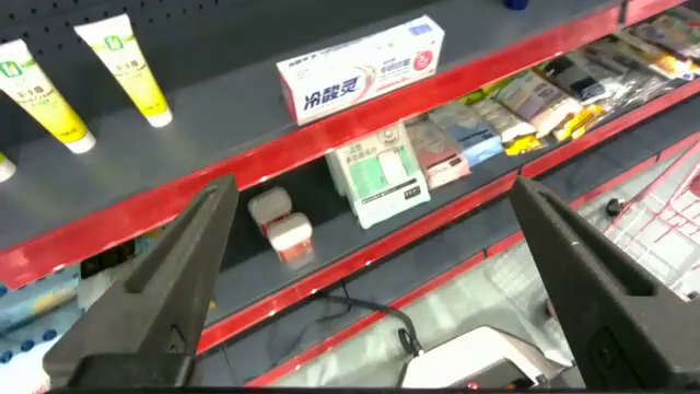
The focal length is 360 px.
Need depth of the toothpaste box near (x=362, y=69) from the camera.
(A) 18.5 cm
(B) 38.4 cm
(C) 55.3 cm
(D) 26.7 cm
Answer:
B
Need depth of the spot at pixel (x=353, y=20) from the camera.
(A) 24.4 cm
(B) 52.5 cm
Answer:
B
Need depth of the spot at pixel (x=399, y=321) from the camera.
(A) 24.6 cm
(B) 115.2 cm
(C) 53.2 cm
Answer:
B
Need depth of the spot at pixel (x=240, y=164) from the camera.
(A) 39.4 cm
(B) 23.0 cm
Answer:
A
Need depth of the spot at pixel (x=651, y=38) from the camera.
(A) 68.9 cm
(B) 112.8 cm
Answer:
B
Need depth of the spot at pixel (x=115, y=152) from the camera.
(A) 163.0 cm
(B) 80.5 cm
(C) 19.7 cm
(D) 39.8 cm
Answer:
D
